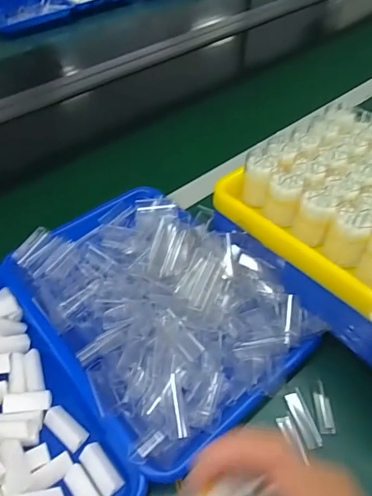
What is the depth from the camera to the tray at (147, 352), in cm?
46.8
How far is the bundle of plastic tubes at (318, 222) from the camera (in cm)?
44.0
